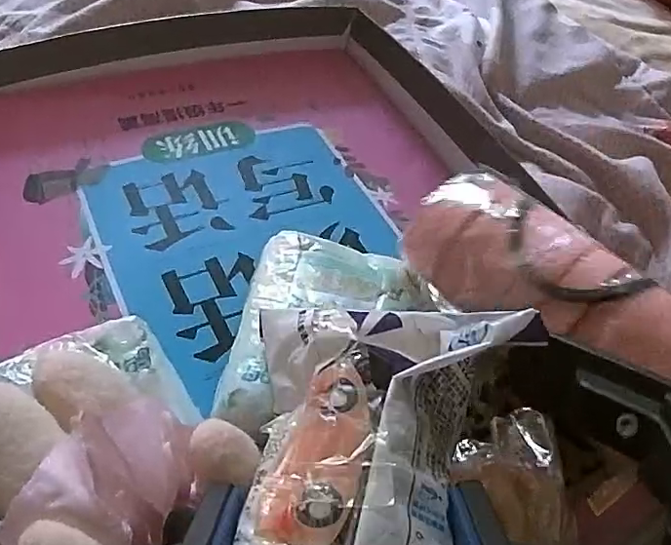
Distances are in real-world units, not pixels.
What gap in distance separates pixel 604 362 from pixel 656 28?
59.6cm

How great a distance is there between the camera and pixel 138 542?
0.322 ft

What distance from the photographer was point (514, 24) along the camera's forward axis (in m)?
0.406

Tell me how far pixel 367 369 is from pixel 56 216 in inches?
5.96

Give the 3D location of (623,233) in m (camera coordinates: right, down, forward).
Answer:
(0.143, -0.022, 0.276)

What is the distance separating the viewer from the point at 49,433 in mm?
105

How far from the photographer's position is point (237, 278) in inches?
8.42

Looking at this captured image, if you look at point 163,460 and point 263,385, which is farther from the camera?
point 263,385

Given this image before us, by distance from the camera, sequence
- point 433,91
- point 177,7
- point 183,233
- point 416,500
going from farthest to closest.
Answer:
1. point 177,7
2. point 433,91
3. point 183,233
4. point 416,500

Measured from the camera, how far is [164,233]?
0.722 feet

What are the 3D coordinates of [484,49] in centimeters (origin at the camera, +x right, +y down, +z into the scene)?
(9.4, -14.7, 36.2)

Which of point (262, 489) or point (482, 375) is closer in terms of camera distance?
point (262, 489)

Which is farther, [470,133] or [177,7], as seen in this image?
[177,7]

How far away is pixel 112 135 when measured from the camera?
247 mm

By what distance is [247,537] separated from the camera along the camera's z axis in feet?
0.311

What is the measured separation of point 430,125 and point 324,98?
2.14 inches

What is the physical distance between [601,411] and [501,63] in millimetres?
301

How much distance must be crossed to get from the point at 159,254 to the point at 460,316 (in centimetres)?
12.2

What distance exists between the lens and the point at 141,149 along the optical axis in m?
0.246

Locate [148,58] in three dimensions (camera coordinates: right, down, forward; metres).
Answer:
(-0.092, -0.108, 0.275)

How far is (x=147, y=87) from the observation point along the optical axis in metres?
0.270

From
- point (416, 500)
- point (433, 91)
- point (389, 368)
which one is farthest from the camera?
point (433, 91)

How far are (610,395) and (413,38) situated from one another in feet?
1.009
